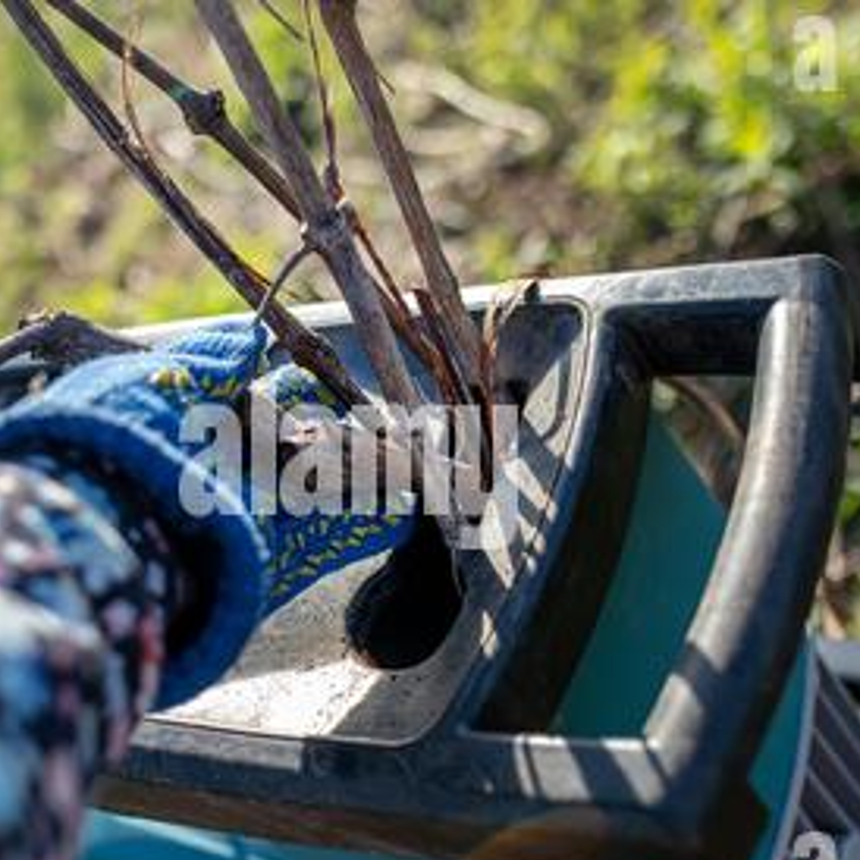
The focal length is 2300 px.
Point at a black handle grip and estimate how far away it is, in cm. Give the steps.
Pixel: (761, 547)
Opposite edges: (698, 811), (830, 284)
Apparent size = √((830 - 698)² + (811 - 284)²) = 543 px
Real size ≈ 19.8 cm
Distance = focal length · real size / apparent size = 2300 · 19.8 / 543 = 83.9 cm
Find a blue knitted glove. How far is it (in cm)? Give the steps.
Pixel: (164, 469)
Opposite edges: (76, 368), (302, 588)
Apparent size = √((302 - 76)² + (588 - 368)²) = 315 px
Real size ≈ 11.3 cm
Distance = focal length · real size / apparent size = 2300 · 11.3 / 315 = 82.5 cm
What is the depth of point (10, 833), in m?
0.71
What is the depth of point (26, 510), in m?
0.77
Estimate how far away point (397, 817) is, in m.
0.87
